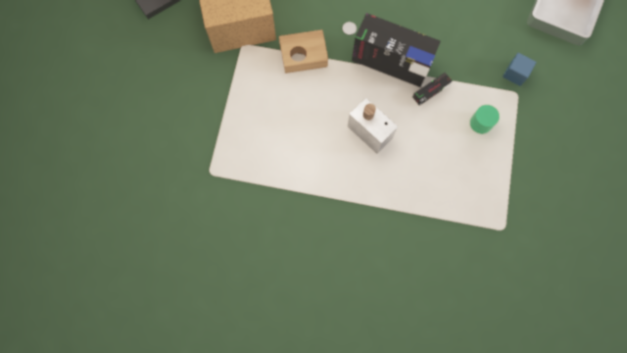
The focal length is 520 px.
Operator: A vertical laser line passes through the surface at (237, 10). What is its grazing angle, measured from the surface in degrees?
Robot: 90 degrees.
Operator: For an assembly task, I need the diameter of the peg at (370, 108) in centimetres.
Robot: 2 centimetres.
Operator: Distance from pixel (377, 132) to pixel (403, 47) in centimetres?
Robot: 14 centimetres.
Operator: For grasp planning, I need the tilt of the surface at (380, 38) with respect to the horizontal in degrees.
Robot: 0 degrees.
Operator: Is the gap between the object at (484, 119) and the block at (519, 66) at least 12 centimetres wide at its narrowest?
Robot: No.
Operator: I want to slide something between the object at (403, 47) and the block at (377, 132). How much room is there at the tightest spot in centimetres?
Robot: 8 centimetres.
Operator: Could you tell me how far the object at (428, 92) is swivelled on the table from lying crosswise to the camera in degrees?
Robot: 35 degrees.
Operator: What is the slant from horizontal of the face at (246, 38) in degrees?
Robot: 90 degrees.
